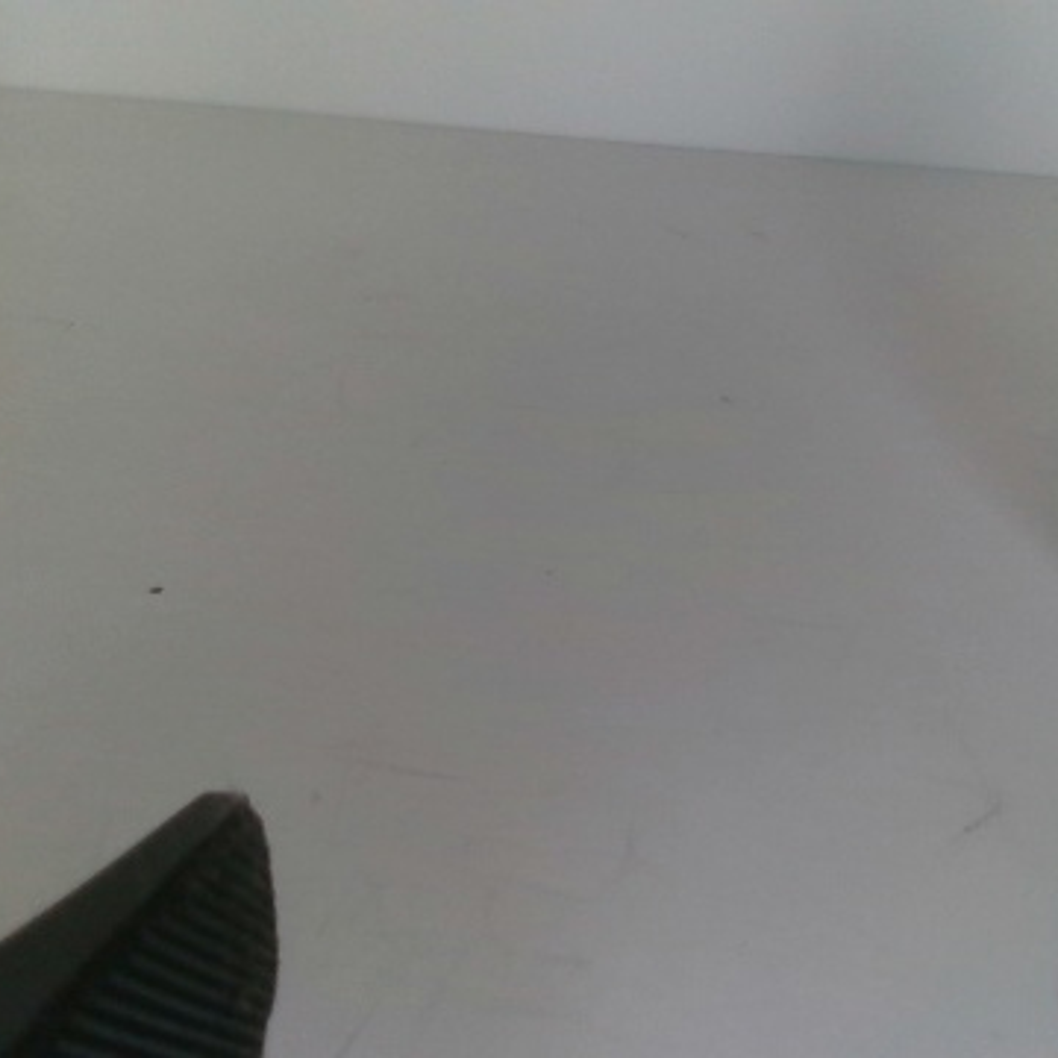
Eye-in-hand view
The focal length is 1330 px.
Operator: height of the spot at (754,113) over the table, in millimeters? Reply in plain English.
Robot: Its height is 21 millimetres.
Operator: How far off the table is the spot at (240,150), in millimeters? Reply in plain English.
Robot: Its height is 0 millimetres.
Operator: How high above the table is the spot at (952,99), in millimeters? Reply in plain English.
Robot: Its height is 34 millimetres.
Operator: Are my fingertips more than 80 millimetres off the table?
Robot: yes
